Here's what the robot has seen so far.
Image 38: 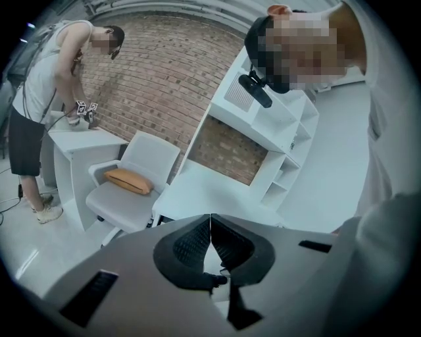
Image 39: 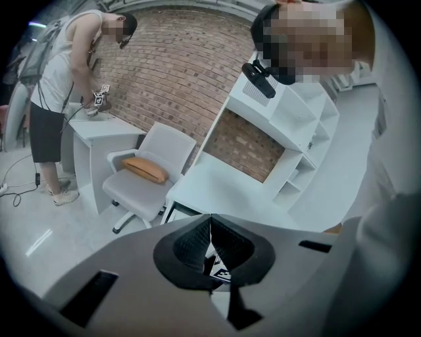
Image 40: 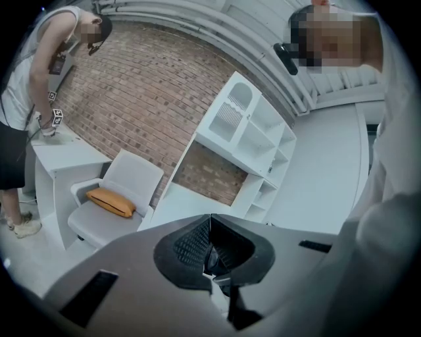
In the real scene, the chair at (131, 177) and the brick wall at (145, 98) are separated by 71.5 centimeters, point to point.
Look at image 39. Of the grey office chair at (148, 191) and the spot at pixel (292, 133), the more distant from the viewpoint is the spot at pixel (292, 133).
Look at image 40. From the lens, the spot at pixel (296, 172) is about 102.9 centimeters away.
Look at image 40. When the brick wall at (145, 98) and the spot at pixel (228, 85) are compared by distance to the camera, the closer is the spot at pixel (228, 85).
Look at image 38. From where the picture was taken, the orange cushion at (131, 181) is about 61.6 centimeters away.
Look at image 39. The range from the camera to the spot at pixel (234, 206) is 45.9 centimeters.
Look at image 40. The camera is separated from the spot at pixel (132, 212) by 66.8 centimeters.
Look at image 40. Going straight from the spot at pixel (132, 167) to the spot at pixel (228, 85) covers 99.5 centimeters.
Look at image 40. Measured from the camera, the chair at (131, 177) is 69.5 centimeters away.
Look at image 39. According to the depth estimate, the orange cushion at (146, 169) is 69.9 centimeters from the camera.
